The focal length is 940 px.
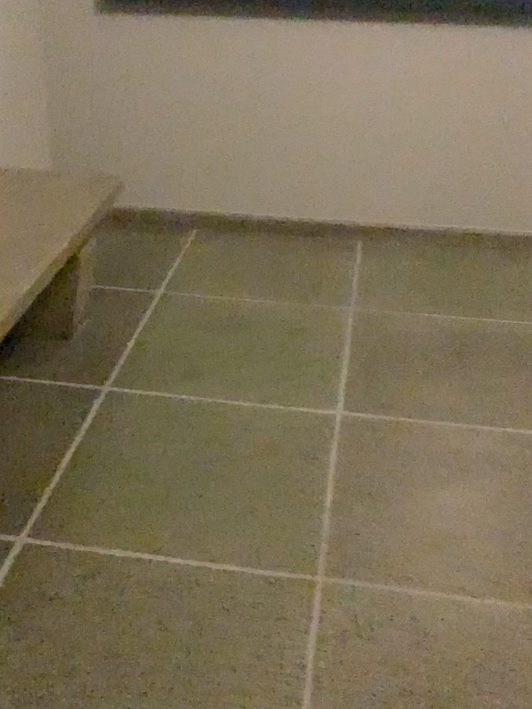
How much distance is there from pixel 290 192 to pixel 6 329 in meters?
1.78

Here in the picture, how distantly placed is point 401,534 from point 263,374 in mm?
790

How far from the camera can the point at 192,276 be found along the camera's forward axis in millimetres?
3438

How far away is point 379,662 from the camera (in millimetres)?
1835

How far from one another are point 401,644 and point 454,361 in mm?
1228

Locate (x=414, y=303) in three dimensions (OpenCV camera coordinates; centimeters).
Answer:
(51, -18, 329)

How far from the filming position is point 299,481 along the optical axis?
2.35 metres

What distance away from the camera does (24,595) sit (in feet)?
6.38

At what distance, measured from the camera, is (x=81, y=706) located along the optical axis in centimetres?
170

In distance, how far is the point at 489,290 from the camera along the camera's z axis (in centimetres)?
341

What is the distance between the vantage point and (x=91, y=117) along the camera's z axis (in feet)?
12.4

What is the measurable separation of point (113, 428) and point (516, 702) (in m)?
1.24

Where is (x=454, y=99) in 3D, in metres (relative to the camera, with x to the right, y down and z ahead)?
(0.70, -0.95, 3.56)

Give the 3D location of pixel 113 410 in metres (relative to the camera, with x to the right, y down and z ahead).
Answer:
(-0.42, 0.15, 2.60)

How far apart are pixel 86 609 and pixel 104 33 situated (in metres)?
2.45

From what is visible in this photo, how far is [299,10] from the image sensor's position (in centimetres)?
348

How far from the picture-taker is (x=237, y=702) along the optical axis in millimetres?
1732
